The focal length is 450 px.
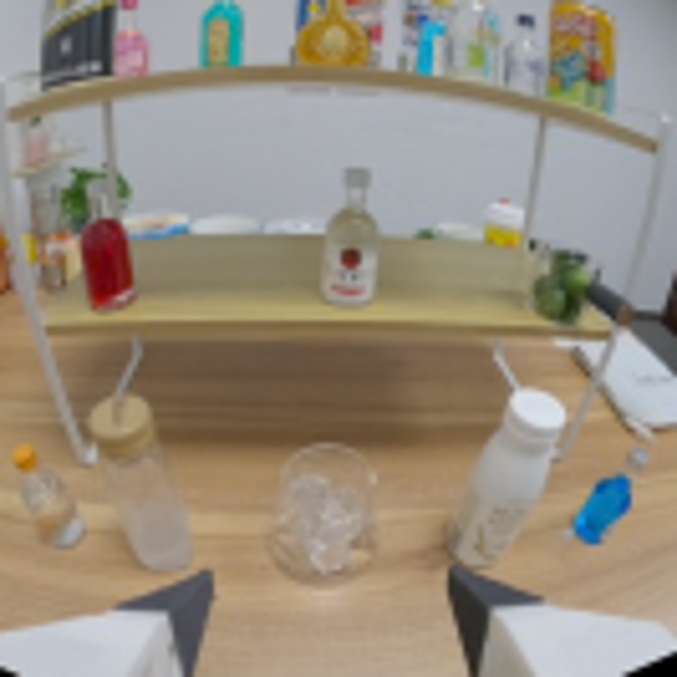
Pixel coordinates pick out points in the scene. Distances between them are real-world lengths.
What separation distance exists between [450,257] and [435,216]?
1843 millimetres

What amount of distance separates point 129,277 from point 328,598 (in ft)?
0.926

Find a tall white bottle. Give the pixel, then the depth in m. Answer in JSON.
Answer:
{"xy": [511, 475], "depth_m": 0.256}

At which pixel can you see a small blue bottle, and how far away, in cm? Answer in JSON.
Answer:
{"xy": [603, 511], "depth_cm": 30.8}

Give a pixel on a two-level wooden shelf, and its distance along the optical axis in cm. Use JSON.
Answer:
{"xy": [338, 307], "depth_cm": 32.4}

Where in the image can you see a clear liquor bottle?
(353,241)

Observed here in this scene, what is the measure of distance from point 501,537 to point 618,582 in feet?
0.472

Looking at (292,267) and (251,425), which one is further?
(251,425)

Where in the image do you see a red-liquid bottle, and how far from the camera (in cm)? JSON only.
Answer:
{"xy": [109, 257], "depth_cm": 28.7}

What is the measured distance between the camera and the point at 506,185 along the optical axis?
2.098m

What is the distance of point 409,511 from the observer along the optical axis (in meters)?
0.359

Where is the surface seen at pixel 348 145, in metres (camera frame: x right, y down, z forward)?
(0.054, -0.909, 1.950)

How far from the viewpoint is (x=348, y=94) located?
5.980 feet

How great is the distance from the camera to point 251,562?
305 mm

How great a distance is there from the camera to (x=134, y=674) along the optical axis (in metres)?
0.061

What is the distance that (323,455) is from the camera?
1.035 feet

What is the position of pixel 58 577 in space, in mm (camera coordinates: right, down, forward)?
(-220, 186, 260)

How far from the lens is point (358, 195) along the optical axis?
0.295 metres

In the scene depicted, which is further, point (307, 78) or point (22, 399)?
point (22, 399)

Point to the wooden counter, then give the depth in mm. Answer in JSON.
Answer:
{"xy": [262, 659], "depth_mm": 236}

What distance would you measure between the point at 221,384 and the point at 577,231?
2.420 meters

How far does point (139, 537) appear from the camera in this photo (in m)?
0.256

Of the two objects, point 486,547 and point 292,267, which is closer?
point 486,547
